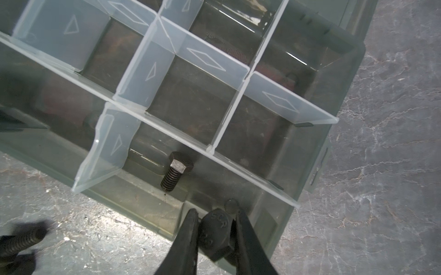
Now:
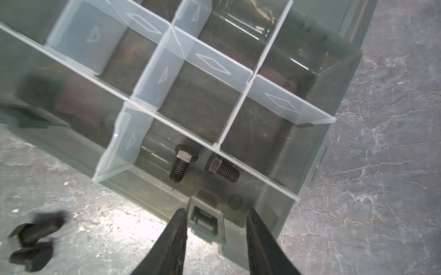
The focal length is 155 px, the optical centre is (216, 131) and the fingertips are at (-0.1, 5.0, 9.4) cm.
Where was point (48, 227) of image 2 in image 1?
[29, 239]
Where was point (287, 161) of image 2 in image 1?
[286, 162]
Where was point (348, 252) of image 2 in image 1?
[347, 253]
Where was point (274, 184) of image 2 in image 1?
[272, 191]
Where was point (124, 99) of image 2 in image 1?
[106, 100]
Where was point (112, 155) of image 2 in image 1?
[93, 162]
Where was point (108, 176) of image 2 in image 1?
[91, 184]
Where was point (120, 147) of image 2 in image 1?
[104, 152]
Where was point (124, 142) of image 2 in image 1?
[108, 147]
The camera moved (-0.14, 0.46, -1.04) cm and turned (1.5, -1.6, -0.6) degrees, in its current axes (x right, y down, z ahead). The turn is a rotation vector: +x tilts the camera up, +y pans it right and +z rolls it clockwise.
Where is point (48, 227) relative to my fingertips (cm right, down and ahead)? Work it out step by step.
Same point in image 1: (29, 239)
Lens distortion: small
Without the rotation = (29, 239) rotated by (-1.5, 1.6, 0.6) degrees = (35, 240)
Disparity in x = 35 - 48 = -13 px
Pixels from centre = 35 - 216 = -181 px
Depth = (focal length · move right - pixels from centre · move ahead) / disparity = (155 · (-0.14) - (-181) · (-1.04)) / (-13) = (-21.7 - 188.24) / (-13) = -209.94 / (-13) = 16.1 cm
Right of the camera ≈ -17.6 cm
Down from the camera ≈ 9.3 cm
From the fingertips = (right, down, depth) - fingertips = (-17.6, 9.3, 16.1) - (-0.1, 5.0, 9.4) = (-17.5, 4.3, 6.7) cm
Between the fingers? no
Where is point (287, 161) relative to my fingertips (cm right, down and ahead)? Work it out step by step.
Same point in image 1: (286, 162)
Lens distortion: small
Without the rotation = (286, 162) rotated by (-1.5, 1.6, 0.6) degrees = (291, 167)
Disparity in y = 167 - 161 = 6 px, too small to triangulate
Estimated depth ≈ 15.8 cm
Right of the camera ≈ 7.3 cm
Down from the camera ≈ 2.9 cm
From the fingertips = (right, down, depth) - fingertips = (7.3, 2.9, 15.8) - (-0.1, 5.0, 9.4) = (7.4, -2.1, 6.4) cm
Between the fingers? no
